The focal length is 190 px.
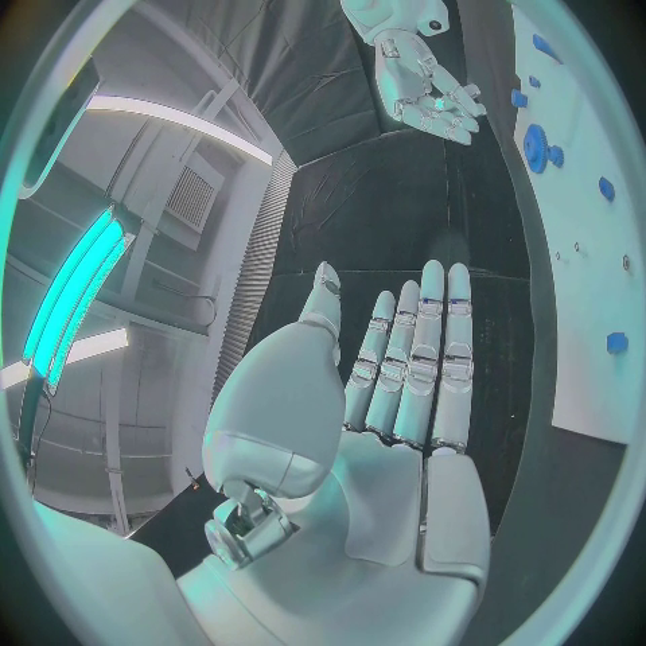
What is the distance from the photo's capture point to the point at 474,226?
537 millimetres

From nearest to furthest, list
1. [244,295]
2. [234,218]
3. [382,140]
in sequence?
[382,140] → [244,295] → [234,218]

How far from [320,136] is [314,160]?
7.46 inches

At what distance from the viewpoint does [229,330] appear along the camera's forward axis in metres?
1.368

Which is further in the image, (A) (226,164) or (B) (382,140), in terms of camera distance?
(A) (226,164)

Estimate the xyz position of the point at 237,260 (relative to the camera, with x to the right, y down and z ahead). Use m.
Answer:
(-0.833, -0.492, 1.548)

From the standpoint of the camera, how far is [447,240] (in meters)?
0.595

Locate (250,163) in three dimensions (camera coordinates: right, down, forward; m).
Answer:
(-0.971, -1.679, 1.880)

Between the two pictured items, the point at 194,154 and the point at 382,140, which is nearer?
the point at 382,140

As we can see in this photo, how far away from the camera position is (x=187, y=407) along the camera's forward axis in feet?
4.800

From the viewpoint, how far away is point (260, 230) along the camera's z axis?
1.389m

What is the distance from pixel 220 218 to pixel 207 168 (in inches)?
21.04

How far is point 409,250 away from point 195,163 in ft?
7.526

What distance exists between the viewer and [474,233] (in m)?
0.535

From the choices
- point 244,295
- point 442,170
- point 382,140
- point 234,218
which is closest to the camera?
point 442,170

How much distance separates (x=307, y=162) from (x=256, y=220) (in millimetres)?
619

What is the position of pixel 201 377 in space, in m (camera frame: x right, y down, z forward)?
(-1.193, 0.396, 1.470)

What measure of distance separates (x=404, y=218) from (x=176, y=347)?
2.034m

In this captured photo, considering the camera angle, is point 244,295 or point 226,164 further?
point 226,164

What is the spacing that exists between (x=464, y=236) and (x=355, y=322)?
1.752 ft

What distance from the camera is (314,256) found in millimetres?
964

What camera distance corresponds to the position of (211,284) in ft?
5.314

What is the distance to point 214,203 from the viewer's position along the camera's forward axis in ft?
5.780
